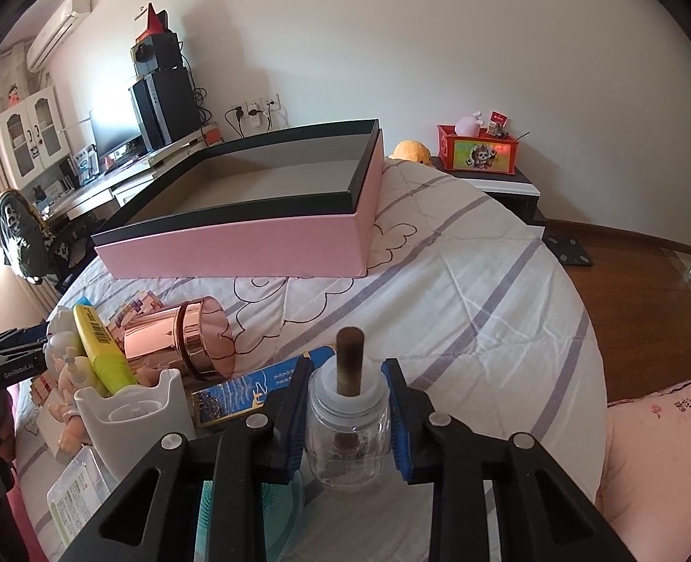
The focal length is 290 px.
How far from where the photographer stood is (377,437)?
3.33 inches

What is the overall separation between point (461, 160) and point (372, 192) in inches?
41.29

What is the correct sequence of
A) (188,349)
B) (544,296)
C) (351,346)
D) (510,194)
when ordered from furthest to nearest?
(510,194) > (544,296) > (188,349) > (351,346)

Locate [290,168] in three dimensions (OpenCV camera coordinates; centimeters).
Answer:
(-7.5, -15.6, 37.0)

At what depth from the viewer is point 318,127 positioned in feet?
1.115

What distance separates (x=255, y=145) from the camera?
36.5 centimetres

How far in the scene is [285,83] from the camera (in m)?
1.094

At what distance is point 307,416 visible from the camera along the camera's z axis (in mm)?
88

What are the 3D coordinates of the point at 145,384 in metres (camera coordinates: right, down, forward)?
(-0.110, 0.055, 0.121)

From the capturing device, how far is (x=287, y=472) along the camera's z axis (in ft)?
0.198

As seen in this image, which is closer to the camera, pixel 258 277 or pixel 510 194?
pixel 258 277

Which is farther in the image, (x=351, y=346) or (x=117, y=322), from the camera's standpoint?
(x=117, y=322)

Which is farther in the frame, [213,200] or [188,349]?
[213,200]

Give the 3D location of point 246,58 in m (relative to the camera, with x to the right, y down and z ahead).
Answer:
(-0.468, -1.074, 1.000)

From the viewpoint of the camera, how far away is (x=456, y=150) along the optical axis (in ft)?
3.392

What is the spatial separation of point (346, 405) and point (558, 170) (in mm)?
1696

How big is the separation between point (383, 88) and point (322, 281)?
4.123ft

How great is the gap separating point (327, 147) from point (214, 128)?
47.00 inches

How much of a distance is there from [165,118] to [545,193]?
1926 mm

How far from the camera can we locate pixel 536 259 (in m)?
0.175

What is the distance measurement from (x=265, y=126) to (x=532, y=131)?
1328 millimetres

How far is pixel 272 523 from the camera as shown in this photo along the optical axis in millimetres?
72

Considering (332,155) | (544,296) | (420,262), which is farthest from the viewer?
(332,155)
